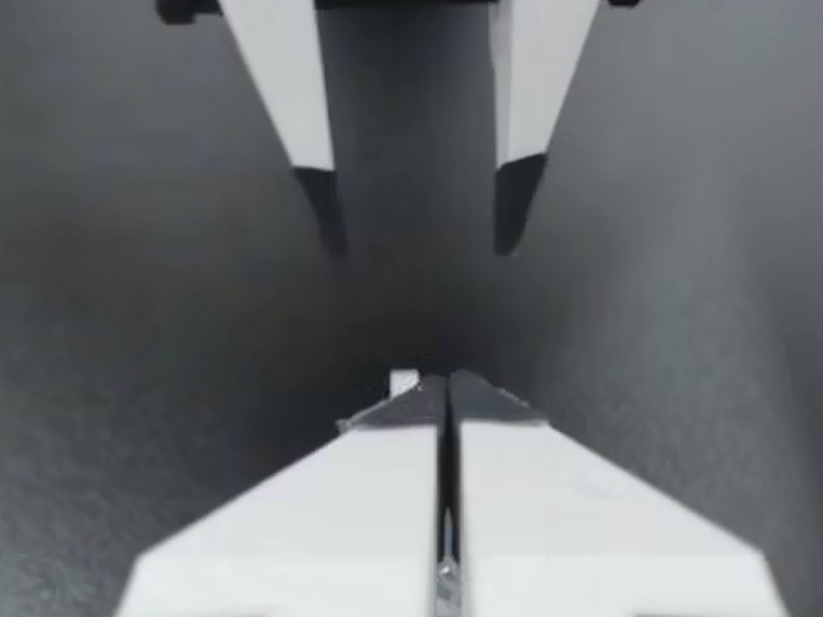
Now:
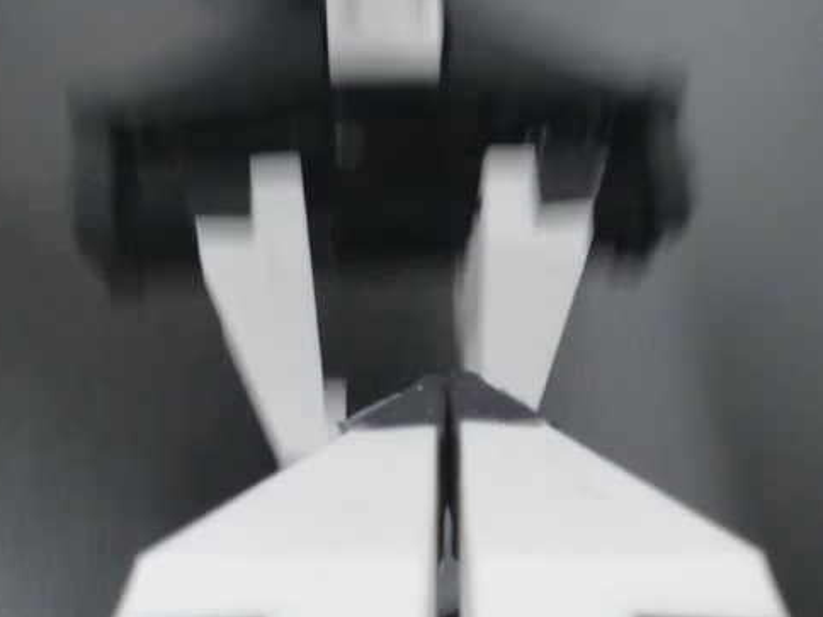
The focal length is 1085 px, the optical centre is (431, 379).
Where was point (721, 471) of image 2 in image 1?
[795, 427]
